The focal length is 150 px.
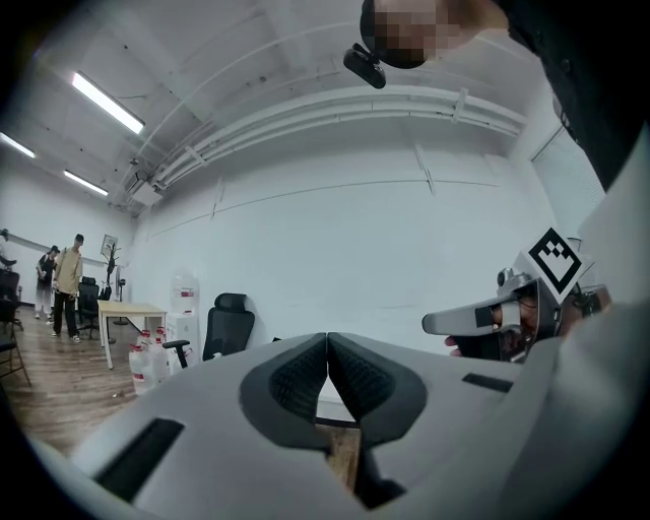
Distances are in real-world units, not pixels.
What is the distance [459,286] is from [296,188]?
5.740 feet

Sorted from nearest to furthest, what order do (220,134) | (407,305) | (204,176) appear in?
1. (407,305)
2. (220,134)
3. (204,176)

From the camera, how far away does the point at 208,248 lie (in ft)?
5.40

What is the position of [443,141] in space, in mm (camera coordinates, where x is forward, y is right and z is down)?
(1266, 1380, -1381)

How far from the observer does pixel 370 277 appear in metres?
1.14

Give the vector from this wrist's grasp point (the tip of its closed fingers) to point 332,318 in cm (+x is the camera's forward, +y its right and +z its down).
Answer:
(101.7, 4.6, 40.2)

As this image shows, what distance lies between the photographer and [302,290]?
1237 mm

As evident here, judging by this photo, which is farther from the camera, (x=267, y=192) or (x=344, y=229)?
(x=267, y=192)

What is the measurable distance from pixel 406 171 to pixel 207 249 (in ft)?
7.94

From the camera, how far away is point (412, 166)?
128.1 cm

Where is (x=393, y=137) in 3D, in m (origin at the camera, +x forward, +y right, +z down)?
(1.419, 0.788, -1.413)

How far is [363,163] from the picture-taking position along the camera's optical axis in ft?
4.64

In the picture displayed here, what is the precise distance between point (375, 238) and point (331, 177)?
2.591 feet

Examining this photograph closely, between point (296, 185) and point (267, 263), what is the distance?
87.8 centimetres

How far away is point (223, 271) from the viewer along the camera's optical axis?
4.892 ft

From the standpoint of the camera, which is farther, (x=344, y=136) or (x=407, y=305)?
(x=344, y=136)

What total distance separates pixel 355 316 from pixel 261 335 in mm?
841

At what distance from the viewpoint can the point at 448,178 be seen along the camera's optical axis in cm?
116.2

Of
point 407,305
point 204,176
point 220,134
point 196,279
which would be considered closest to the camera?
point 407,305

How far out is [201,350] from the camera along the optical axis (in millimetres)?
1330

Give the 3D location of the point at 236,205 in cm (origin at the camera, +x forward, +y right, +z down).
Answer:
(169.5, -111.2, -66.6)

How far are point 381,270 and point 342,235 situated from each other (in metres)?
0.43

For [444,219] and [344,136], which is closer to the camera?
[444,219]

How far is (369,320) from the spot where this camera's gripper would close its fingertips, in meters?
1.08

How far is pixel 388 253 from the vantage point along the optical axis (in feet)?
3.77

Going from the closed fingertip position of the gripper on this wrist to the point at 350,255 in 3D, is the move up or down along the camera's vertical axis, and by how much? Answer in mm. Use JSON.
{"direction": "up", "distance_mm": 83}

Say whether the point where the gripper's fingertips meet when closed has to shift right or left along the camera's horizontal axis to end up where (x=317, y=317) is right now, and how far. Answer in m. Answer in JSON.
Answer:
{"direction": "left", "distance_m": 0.072}
